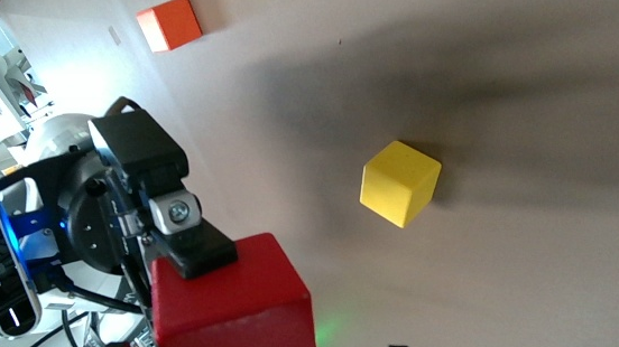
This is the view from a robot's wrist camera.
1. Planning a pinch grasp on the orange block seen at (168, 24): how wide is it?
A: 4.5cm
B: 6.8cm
B
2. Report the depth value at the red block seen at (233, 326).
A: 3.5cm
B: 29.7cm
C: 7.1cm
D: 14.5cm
D
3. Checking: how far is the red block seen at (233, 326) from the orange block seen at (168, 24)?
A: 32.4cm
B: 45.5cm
B
